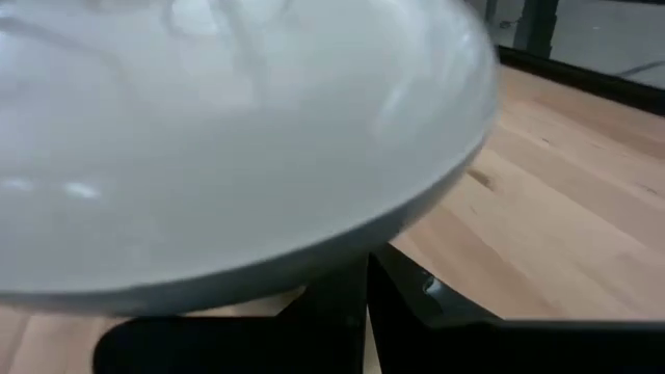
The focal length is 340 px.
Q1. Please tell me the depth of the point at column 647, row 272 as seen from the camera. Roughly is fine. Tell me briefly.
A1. 205 mm or so.

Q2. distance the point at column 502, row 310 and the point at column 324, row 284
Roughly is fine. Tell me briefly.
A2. 168 mm

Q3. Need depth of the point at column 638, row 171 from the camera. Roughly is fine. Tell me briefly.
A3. The point at column 638, row 171 sits about 281 mm away.

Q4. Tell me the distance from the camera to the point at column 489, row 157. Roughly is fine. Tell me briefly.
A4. Its depth is about 321 mm.

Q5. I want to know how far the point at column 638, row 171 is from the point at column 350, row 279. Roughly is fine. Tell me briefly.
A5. Estimated: 330 mm.

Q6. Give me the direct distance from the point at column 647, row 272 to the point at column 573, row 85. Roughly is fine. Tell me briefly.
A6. Straight line: 305 mm.

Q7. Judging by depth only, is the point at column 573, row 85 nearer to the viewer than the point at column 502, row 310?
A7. no

